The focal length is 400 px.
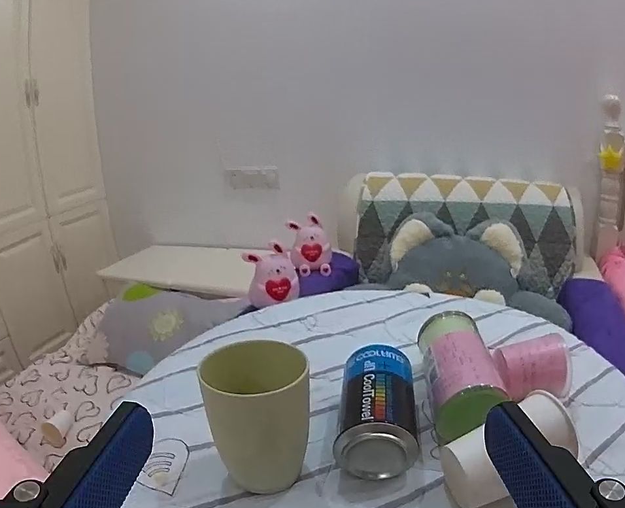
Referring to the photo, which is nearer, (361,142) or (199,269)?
(361,142)

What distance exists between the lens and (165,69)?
1547 mm

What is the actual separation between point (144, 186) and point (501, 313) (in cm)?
171.5

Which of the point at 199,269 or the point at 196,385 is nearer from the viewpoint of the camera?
the point at 196,385

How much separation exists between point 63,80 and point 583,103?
215.6 cm

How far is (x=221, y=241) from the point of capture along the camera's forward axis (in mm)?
1706

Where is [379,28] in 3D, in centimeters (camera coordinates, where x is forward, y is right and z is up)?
(117.2, 21.6, 74.8)

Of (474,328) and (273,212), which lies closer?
(474,328)

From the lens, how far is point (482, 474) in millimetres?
212

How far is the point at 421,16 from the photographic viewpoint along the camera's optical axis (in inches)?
43.37

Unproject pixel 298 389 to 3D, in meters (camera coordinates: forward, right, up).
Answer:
(0.246, -0.009, -0.086)

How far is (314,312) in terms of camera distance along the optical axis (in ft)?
1.797

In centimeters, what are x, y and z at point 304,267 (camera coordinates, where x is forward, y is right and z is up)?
(106.0, -2.0, -3.4)

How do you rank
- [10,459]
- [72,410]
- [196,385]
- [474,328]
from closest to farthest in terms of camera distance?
[474,328] < [196,385] < [10,459] < [72,410]

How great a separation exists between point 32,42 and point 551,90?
6.959 ft

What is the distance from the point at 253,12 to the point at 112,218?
4.157ft

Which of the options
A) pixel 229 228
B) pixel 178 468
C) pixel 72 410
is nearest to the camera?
pixel 178 468

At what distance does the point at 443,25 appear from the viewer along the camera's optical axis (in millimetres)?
1084

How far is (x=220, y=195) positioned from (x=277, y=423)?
58.20 inches

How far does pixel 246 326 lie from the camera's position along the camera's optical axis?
523 mm

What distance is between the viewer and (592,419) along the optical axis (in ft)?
0.934

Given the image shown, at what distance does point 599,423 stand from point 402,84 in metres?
1.169

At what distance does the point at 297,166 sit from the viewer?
145.5cm
